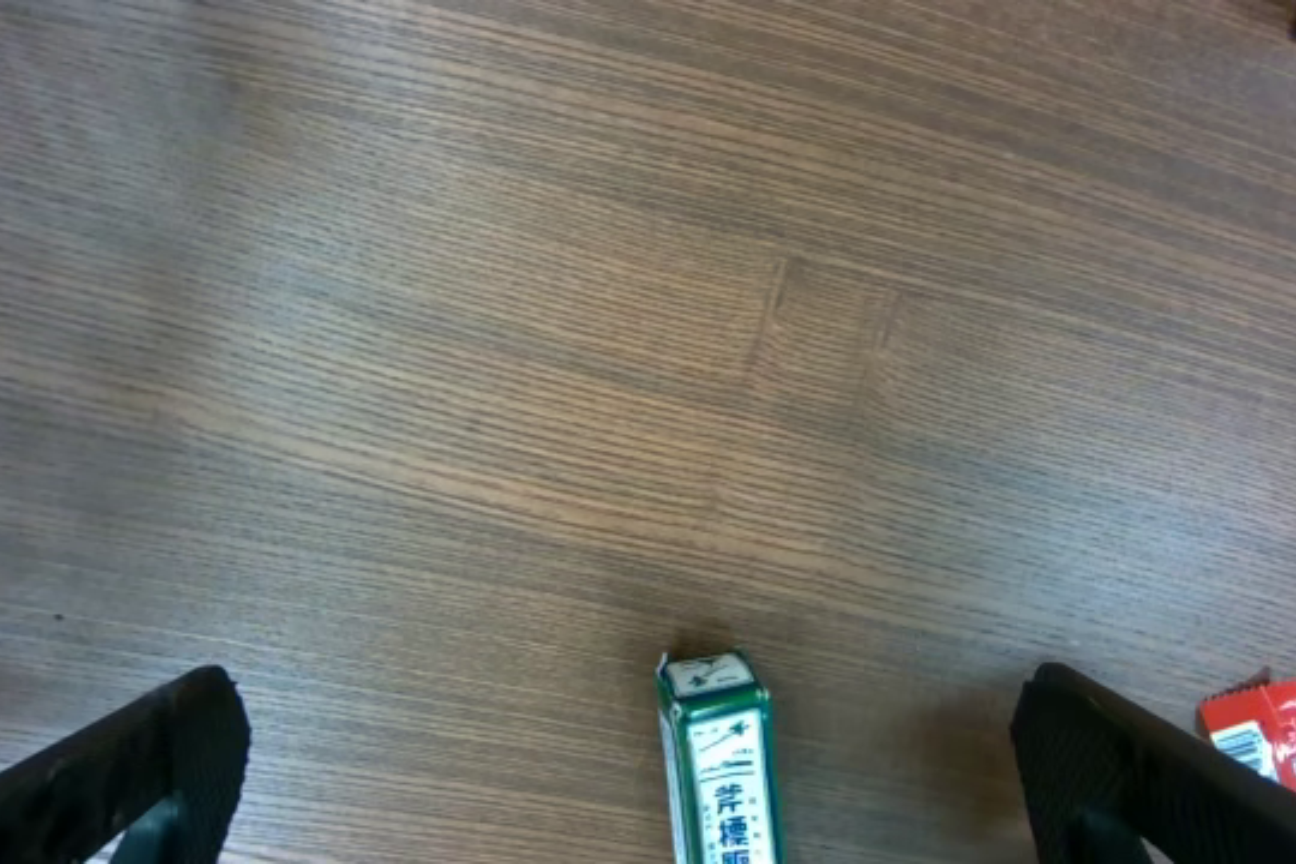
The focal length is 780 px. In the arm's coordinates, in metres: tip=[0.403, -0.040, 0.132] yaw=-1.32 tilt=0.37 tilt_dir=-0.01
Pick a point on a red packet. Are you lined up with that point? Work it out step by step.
Red packet: pixel (1254, 718)
Where the gripper would land: (585, 498)
Error right in the picture ≈ 0.235 m
Error up in the picture ≈ -0.082 m
Picture right, in the arm's axes = (cos(yaw), sin(yaw)) = (cos(-1.32), sin(-1.32)) = (0.248, -0.969)
Picture up, in the arm's axes = (-sin(yaw), cos(yaw)) = (0.969, 0.248)
Move = error right · picture right + error up · picture up = 0.235 · (0.248, -0.969) + (-0.082) · (0.969, 0.248) = (-0.021, -0.248) m
Goal = tip + move = (0.403, -0.040) + (-0.021, -0.248) = (0.382, -0.288) m
Length of the move = √((-0.021)² + (-0.248)²) = 0.249 m
Lined up (within 0.02 m)? 0.249 ≥ 0.02, so no
